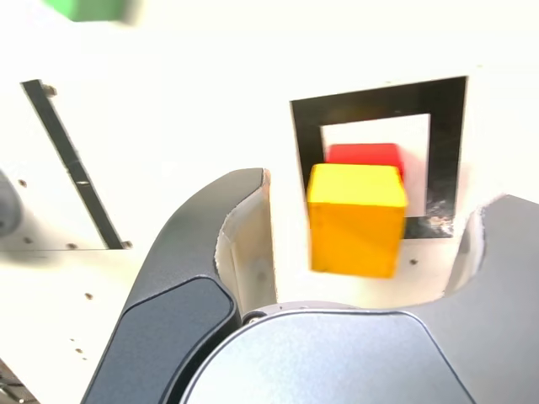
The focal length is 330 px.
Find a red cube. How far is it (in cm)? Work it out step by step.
Pixel: (364, 155)
Edges: (332, 144), (403, 164)
Size in pixels = √((403 − 332)² + (164 − 144)²) = 74 px
True size ≈ 4.5 cm
Distance from the camera = focal length × true size / size in pixels = 330 × 4.5 / 74 = 20.1 cm
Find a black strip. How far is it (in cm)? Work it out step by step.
Pixel: (71, 164)
Edges: (29, 81), (116, 248)
Size in pixels = √((116 − 29)² + (248 − 81)²) = 188 px
True size ≈ 14.9 cm
Distance from the camera = focal length × true size / size in pixels = 330 × 14.9 / 188 = 26.2 cm
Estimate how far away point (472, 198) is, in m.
0.208
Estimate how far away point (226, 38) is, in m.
0.191
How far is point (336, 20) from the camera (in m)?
0.175
